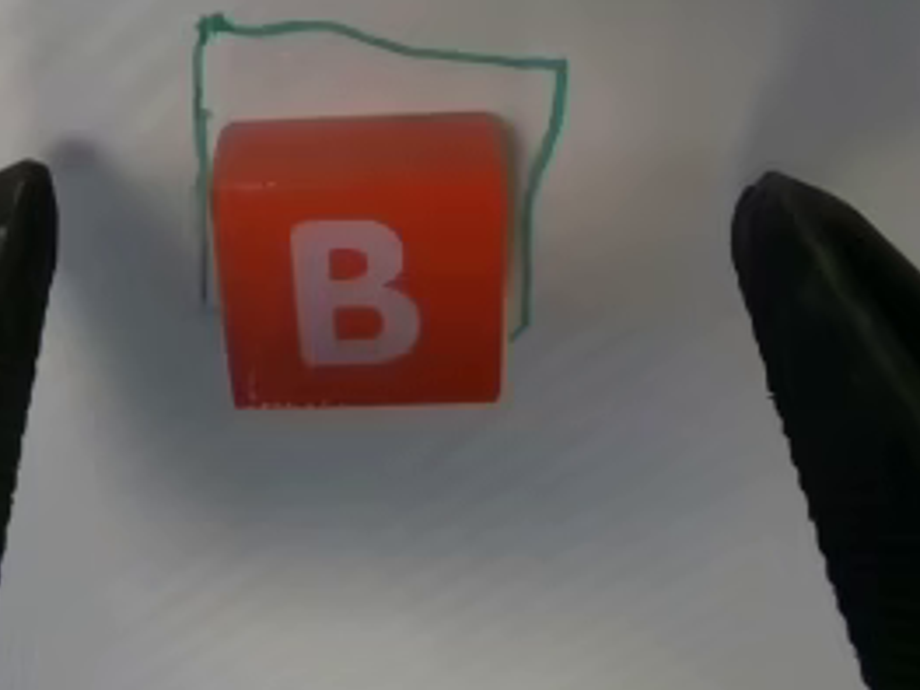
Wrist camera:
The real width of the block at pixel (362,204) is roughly 3.0 cm.
